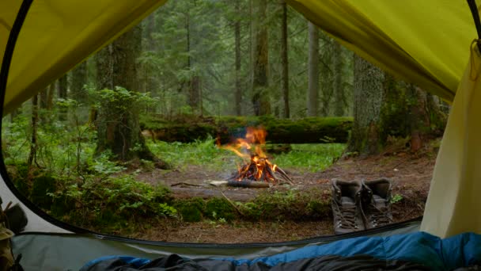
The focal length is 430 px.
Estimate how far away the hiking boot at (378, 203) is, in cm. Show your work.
Endpoints: (375, 179), (377, 227)
Actual size ≈ 35.6 cm
Size in the image = √((377 - 375)² + (227 - 179)²) = 48 px
Depth = focal length × actual size / size in the image = 430 × 35.6 / 48 = 318.9 cm
